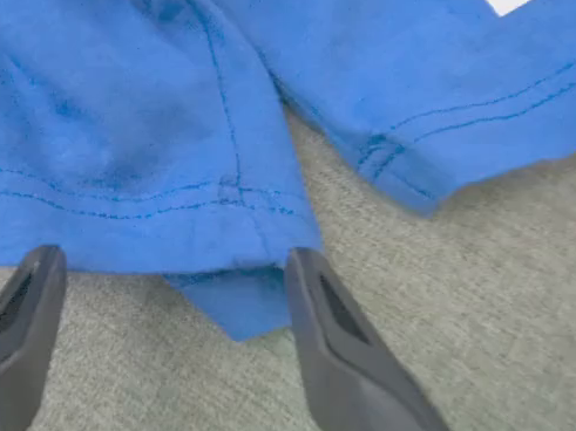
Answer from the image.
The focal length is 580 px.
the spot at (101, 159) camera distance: 5 inches
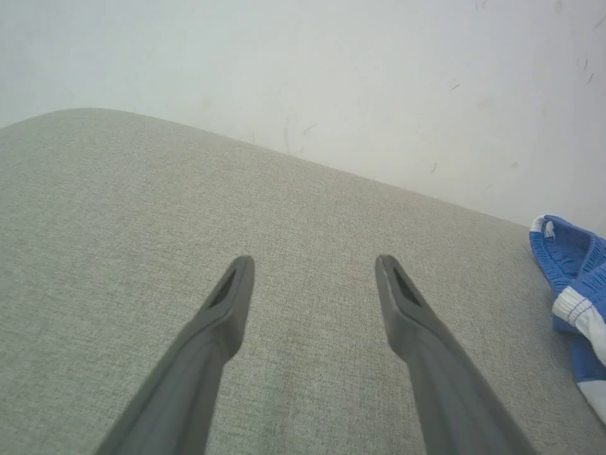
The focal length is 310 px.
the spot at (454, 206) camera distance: 15 inches
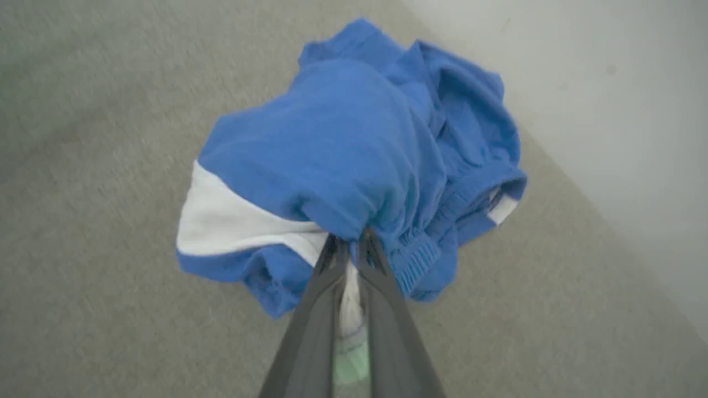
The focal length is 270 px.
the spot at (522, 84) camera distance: 14 inches
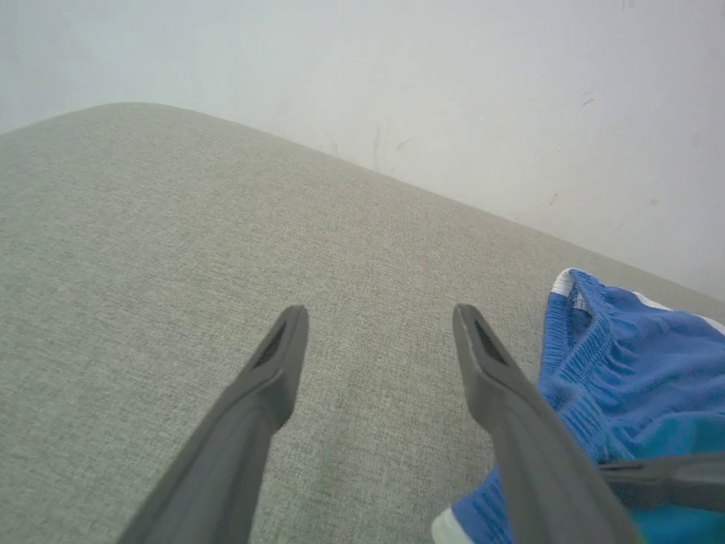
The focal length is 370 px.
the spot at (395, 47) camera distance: 18 inches
